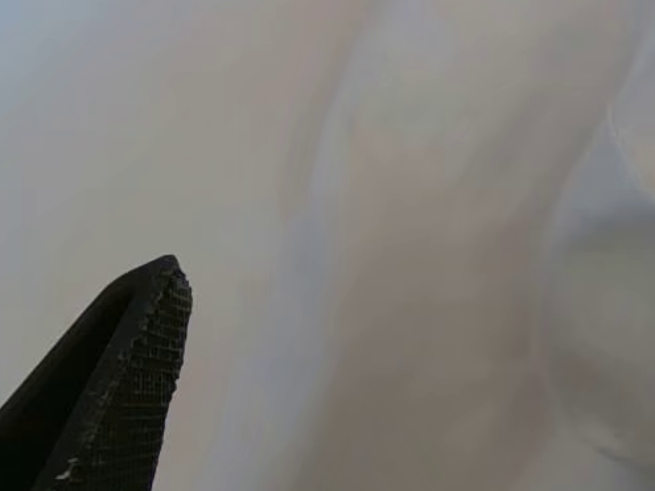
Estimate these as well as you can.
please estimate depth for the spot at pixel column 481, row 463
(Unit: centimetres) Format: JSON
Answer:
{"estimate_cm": 14.6}
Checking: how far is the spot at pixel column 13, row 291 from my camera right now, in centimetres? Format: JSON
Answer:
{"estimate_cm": 19.1}
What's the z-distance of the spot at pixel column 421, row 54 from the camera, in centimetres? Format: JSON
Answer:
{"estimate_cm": 16.7}
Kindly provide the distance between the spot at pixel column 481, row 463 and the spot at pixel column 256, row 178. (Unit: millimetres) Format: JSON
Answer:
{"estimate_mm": 73}
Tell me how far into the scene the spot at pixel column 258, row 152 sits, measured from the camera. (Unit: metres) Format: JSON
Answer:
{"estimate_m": 0.180}
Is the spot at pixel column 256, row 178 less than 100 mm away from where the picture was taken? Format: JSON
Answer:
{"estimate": false}
